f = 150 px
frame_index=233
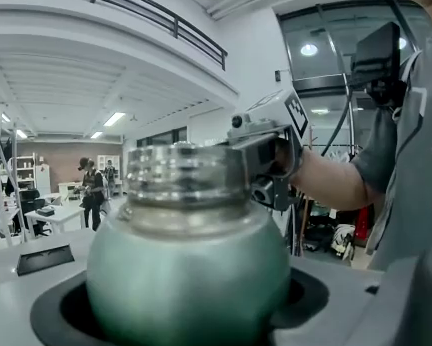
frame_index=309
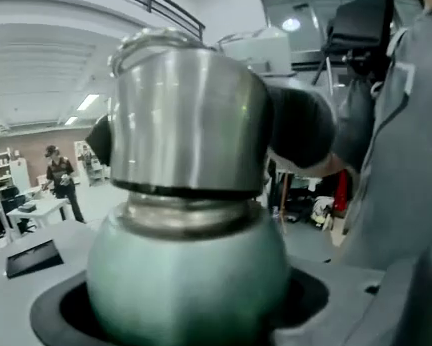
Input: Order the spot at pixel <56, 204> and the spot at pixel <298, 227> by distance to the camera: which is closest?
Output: spot at pixel <56, 204>
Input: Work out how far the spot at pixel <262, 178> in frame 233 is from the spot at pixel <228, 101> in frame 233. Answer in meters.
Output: 2.89
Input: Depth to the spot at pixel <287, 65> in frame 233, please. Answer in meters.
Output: 2.34
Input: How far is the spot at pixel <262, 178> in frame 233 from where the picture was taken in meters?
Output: 0.20
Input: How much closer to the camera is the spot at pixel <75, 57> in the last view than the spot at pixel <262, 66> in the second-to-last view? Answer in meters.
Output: 1.32
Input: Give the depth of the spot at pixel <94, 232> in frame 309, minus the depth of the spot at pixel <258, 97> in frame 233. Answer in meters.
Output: -2.11
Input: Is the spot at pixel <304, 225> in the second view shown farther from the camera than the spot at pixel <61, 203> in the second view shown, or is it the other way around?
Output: spot at pixel <304, 225> in the second view shown
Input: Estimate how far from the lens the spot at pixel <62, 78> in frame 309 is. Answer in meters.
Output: 1.60
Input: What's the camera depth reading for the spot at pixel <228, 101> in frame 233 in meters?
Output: 2.75
